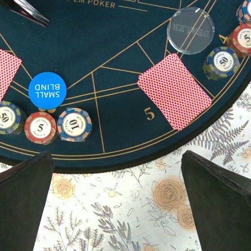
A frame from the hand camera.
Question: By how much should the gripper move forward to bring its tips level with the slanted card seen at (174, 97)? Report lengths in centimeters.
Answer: Roughly 14.6 cm.

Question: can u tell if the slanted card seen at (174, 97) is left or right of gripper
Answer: Right.

